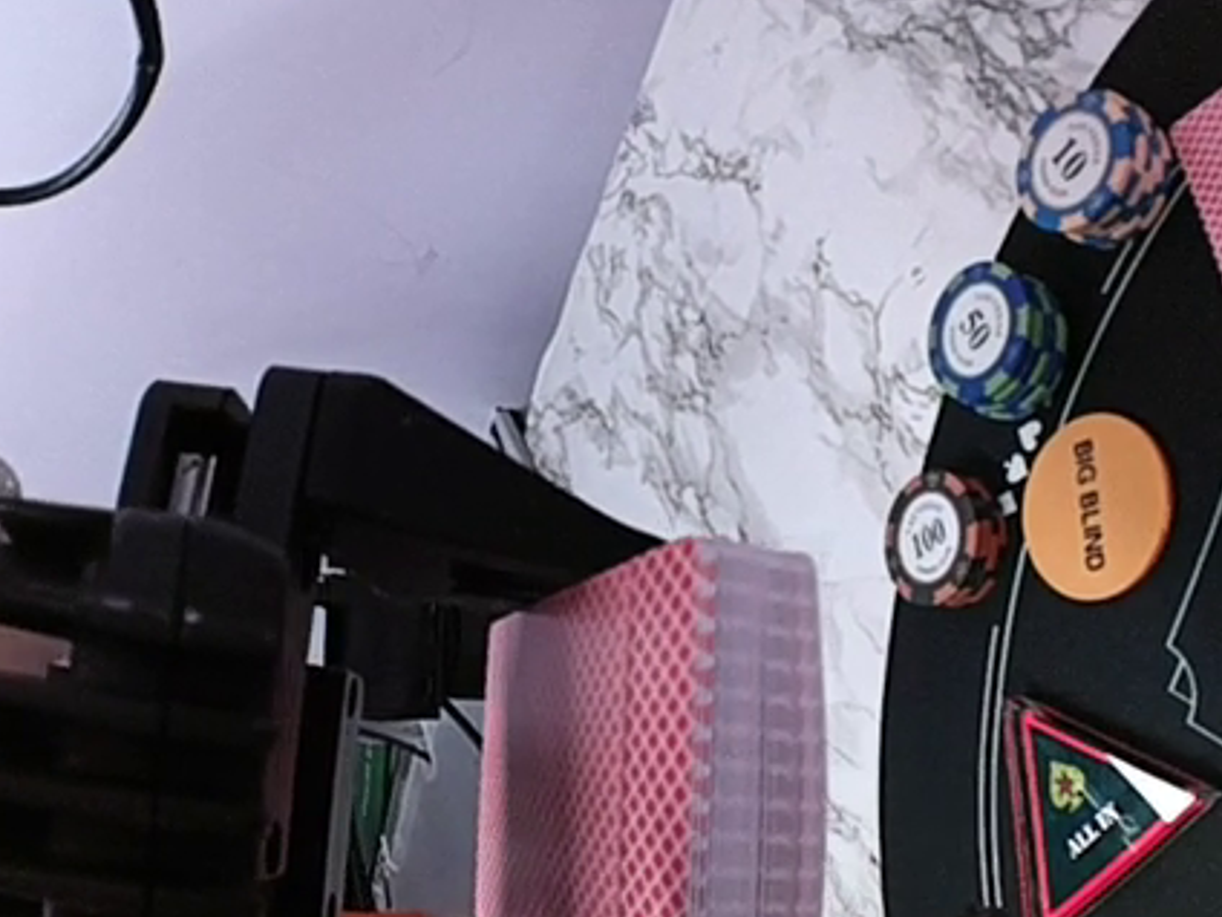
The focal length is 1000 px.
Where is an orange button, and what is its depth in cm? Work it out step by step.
Position in the image: (1099, 491)
Edge pixels: (1098, 413), (1098, 601)
Apparent size = 601 − 413 = 188 px
Actual size ≈ 4.9 cm
Depth = focal length × actual size / apparent size = 1000 × 4.9 / 188 = 26.1 cm
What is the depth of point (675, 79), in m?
0.527
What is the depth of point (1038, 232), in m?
0.280
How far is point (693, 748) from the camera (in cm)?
10.1
